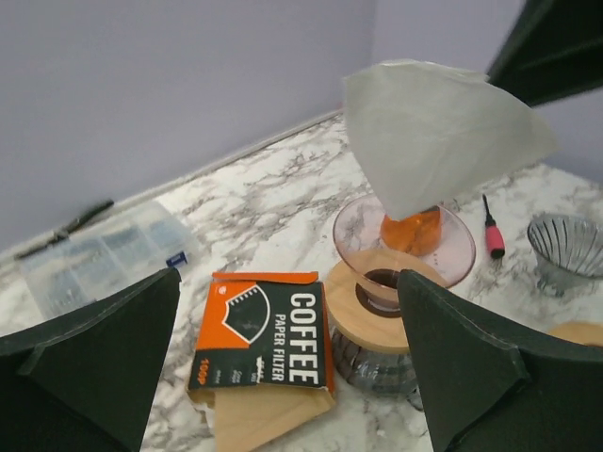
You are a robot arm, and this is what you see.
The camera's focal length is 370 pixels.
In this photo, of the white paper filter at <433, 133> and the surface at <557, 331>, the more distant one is the surface at <557, 331>.
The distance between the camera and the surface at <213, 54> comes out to 642 mm.
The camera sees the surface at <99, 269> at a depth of 476 mm.
